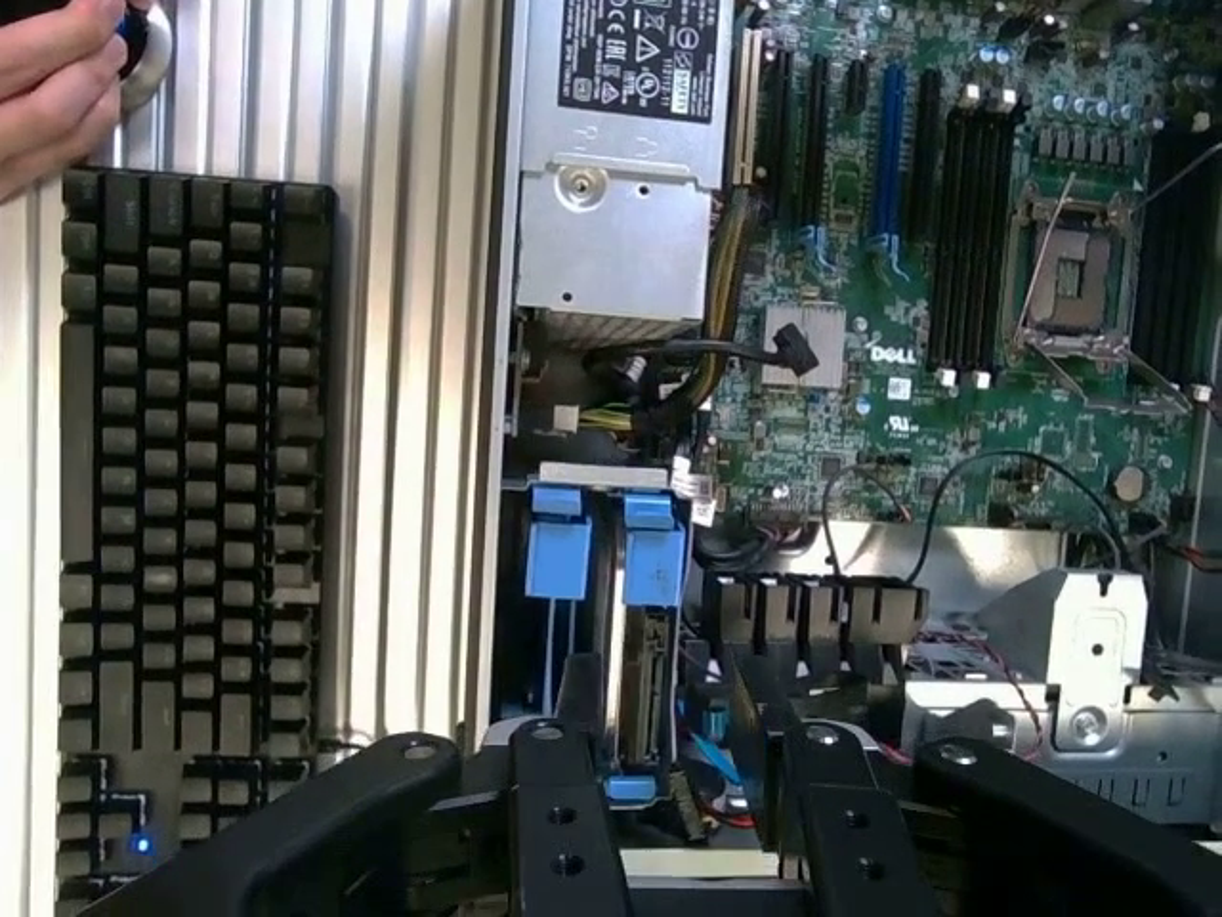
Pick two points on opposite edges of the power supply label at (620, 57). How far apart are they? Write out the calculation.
Actual size ≈ 5.1 cm
Edges: (559, 55), (714, 62)
Size in pixels = √((714 - 559)² + (62 - 55)²) = 155 px
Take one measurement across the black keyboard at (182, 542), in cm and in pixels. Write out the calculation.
Actual size ≈ 12.2 cm
Edges: (61, 541), (320, 544)
Size in pixels = √((320 - 61)² + (544 - 541)²) = 259 px
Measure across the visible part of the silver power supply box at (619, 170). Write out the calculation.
Actual size ≈ 6.5 cm
Edges: (522, 166), (720, 176)
Size in pixels = √((720 - 522)² + (176 - 166)²) = 198 px
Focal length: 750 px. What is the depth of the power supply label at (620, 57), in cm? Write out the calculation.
Distance = focal length · actual size / size in pixels = 750 · 5.1 / 155 = 24.7 cm
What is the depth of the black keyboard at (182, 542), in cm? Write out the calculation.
Distance = focal length · actual size / size in pixels = 750 · 12.2 / 259 = 35.3 cm
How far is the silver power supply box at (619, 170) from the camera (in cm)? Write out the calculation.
Distance = focal length · actual size / size in pixels = 750 · 6.5 / 198 = 24.6 cm
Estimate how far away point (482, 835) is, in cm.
9.9
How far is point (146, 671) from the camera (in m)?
0.375
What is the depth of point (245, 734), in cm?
37.5
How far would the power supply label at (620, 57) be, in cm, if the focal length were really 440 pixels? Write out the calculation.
Distance = focal length · actual size / size in pixels = 440 · 5.1 / 155 = 14.5 cm
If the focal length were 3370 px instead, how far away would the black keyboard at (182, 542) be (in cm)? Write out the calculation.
Distance = focal length · actual size / size in pixels = 3370 · 12.2 / 259 = 158.7 cm
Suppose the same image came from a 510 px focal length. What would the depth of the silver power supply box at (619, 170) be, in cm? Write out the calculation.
Distance = focal length · actual size / size in pixels = 510 · 6.5 / 198 = 16.7 cm
